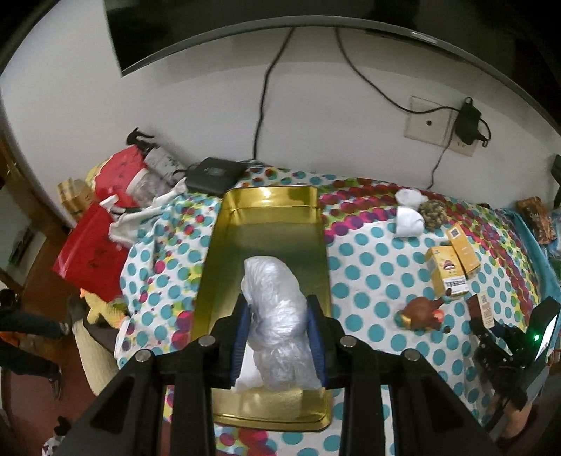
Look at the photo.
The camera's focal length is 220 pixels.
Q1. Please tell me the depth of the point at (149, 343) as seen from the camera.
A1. 25.2 cm

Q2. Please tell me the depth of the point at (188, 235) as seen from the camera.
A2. 37.1 cm

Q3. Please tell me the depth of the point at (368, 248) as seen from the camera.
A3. 32.2 cm

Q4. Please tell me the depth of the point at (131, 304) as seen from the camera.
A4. 33.1 cm

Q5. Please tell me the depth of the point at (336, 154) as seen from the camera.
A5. 40.5 cm

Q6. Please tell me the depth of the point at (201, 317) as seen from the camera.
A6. 24.3 cm

